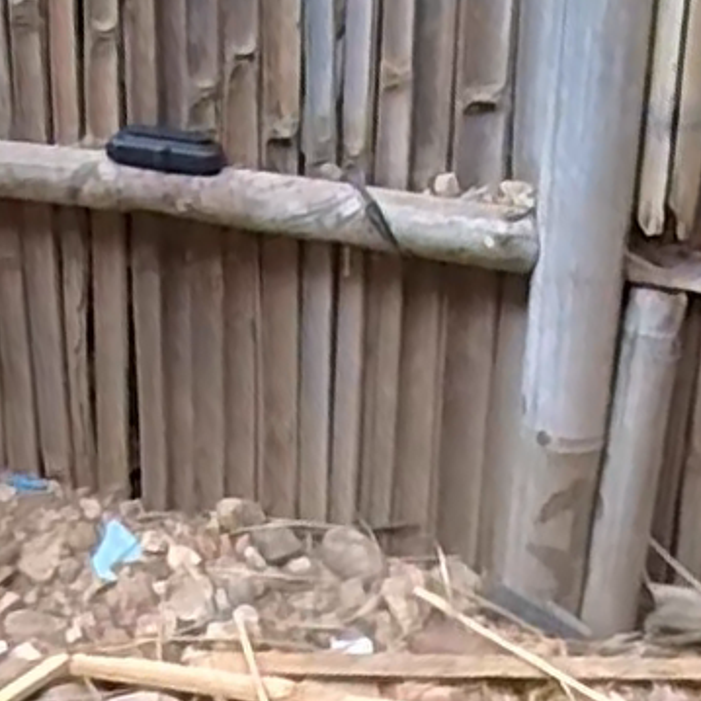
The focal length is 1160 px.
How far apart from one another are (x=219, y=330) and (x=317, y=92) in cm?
27.6

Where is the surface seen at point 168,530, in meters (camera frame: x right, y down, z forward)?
(-0.195, 0.192, 1.243)

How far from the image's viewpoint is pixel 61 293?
1.197 metres

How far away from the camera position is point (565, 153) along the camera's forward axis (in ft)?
3.291

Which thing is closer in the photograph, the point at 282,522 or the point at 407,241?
the point at 407,241

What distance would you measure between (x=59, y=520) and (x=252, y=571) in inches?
8.79

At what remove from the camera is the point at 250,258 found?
44.74 inches

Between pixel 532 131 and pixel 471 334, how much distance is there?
21.7 centimetres

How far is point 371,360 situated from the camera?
3.877 ft

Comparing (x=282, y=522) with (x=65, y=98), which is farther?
(x=282, y=522)

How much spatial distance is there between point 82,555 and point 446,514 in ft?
1.255

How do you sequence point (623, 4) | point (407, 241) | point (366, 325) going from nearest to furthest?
1. point (623, 4)
2. point (407, 241)
3. point (366, 325)

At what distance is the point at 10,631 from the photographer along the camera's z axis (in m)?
1.129

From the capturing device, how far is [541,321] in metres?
1.052

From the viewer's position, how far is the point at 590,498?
1.124 metres

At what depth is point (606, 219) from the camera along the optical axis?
1.030m

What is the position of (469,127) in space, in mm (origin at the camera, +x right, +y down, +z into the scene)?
(106, -202, 1066)

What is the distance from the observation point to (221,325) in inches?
47.28

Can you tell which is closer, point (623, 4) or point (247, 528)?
point (623, 4)

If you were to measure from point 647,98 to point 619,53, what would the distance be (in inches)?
1.69

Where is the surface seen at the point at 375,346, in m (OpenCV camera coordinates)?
(0.024, -0.005, 1.173)

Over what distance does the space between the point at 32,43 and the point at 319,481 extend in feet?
1.752

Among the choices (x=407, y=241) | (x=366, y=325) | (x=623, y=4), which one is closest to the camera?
(x=623, y=4)
